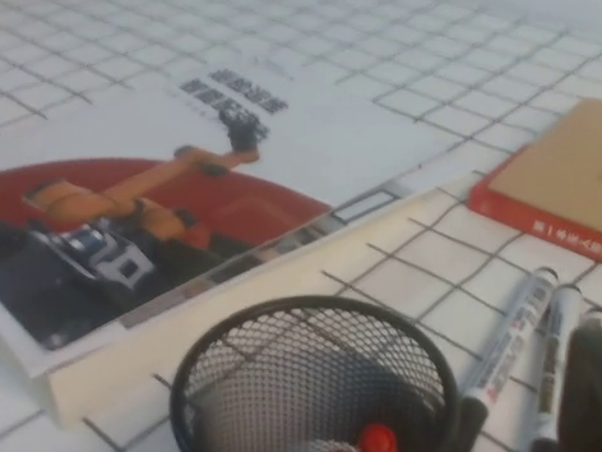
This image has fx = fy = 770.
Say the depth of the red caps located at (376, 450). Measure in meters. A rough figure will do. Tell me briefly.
Close to 0.25 m.
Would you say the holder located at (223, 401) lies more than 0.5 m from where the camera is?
No.
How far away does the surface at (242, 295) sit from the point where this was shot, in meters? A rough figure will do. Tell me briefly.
Its depth is about 0.41 m.
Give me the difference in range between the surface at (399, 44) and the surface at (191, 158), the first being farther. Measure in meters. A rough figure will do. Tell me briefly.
0.26 m.
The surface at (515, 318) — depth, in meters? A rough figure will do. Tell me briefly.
Looks like 0.40 m.
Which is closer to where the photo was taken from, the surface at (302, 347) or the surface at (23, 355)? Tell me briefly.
It's the surface at (302, 347).
